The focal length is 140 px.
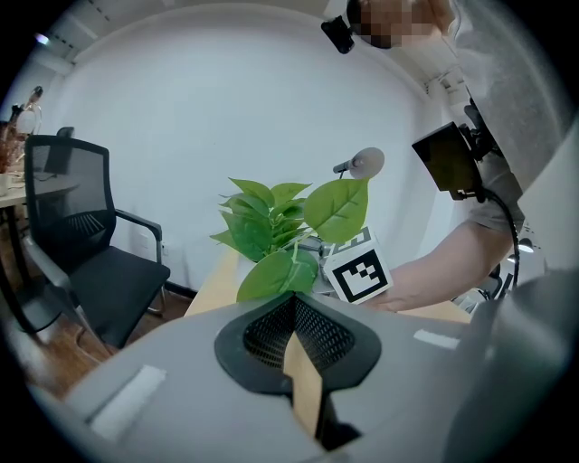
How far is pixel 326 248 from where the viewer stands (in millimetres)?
199

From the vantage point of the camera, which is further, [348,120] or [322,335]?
[348,120]

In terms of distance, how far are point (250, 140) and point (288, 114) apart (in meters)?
0.295

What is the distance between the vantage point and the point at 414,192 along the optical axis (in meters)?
0.986

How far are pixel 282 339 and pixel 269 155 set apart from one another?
0.857 metres

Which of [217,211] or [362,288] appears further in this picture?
[217,211]

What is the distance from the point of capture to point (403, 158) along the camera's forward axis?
0.914m

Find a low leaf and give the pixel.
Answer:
(270, 270)

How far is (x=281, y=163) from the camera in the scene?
0.776 m

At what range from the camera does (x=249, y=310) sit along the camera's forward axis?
0.081 metres

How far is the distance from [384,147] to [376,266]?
1193mm

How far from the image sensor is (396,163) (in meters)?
0.912

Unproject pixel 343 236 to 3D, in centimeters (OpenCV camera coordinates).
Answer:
(4.8, 0.7, 12.0)

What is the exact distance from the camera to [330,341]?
68mm

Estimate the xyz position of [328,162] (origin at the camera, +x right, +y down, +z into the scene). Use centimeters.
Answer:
(24.8, -43.8, 82.3)

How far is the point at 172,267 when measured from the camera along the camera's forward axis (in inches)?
31.21

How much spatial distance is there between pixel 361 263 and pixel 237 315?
12.9cm

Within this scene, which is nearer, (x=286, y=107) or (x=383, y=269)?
(x=383, y=269)
